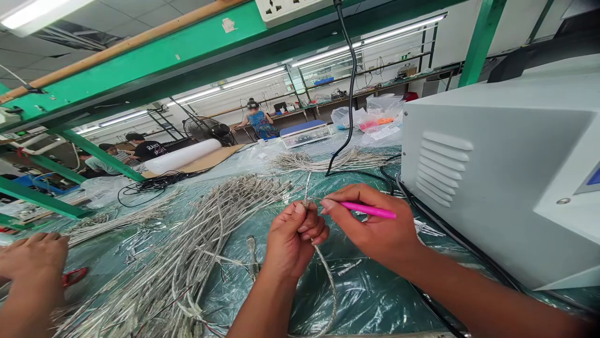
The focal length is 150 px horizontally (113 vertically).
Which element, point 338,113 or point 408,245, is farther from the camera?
point 338,113

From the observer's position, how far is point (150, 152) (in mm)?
3127

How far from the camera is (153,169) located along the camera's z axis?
3.314ft

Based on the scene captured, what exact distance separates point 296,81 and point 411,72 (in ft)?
7.341

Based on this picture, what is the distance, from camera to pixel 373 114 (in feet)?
2.783

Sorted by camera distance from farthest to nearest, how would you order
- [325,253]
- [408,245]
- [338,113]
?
[338,113], [325,253], [408,245]

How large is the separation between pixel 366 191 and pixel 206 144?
145.9 centimetres

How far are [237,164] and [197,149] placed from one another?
61.3cm

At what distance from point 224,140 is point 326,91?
2558mm

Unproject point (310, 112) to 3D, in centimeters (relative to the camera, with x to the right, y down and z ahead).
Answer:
(18.0, -177.0, 342.1)

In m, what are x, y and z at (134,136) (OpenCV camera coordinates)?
(-3.153, -0.839, 2.775)

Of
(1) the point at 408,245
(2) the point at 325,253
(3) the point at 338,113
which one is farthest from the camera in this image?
(3) the point at 338,113

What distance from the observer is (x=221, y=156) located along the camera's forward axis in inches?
44.19

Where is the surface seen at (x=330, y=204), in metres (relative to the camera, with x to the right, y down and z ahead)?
(0.030, 0.048, 0.159)

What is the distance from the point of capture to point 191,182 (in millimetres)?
829

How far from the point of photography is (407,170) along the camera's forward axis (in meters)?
0.312

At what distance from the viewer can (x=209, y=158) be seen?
1.120 meters

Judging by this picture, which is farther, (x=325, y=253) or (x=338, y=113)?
(x=338, y=113)

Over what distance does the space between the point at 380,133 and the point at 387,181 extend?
38.4 cm

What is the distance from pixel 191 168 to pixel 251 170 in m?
0.543

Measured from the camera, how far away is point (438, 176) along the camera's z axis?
22.3 cm

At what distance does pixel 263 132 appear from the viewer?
2.626 metres
